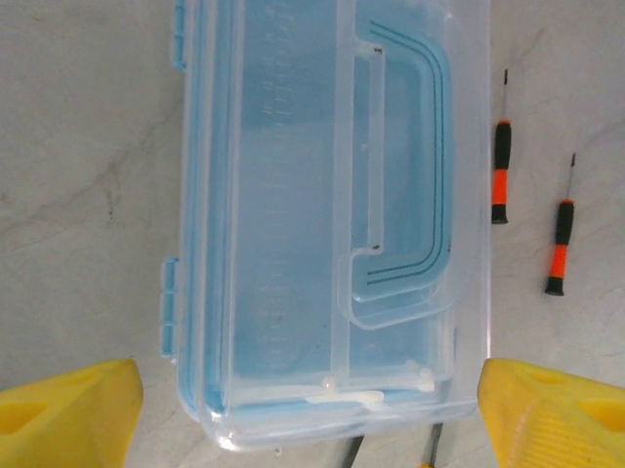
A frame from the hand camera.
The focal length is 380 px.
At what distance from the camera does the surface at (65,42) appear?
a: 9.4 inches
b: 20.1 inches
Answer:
a: 9.4 inches
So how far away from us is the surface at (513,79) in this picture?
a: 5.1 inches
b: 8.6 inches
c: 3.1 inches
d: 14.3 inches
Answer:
d: 14.3 inches
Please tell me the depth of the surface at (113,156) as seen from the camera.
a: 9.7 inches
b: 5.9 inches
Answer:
a: 9.7 inches
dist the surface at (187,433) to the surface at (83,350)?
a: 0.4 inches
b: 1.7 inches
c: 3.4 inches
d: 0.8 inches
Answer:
c: 3.4 inches
